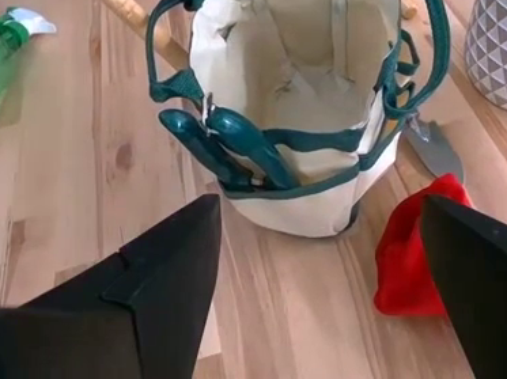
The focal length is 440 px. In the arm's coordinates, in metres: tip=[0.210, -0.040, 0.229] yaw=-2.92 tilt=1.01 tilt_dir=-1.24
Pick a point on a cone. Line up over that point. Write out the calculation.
Cone: pixel (413, 254)
Going straight down, the gripper lands at: (365, 368)
Error right in the picture ≈ 0.039 m
Error up in the picture ≈ 0.057 m
Picture right, in the arm's axes = (cos(yaw), sin(yaw)) = (cos(-2.92), sin(-2.92)) = (-0.976, -0.220)
Picture up, in the arm's axes = (-sin(yaw), cos(yaw)) = (0.220, -0.976)
Move = error right × picture right + error up × picture up = 0.039 × (-0.976, -0.220) + 0.057 × (0.220, -0.976) = (-0.026, -0.064) m
New position = tip + move = (0.210, -0.040) + (-0.026, -0.064) = (0.184, -0.104) m
Length of the move = √((-0.026)² + (-0.064)²) = 0.069 m
Lined up before the move (within 0.02 m)? 0.069 ≥ 0.02, so no
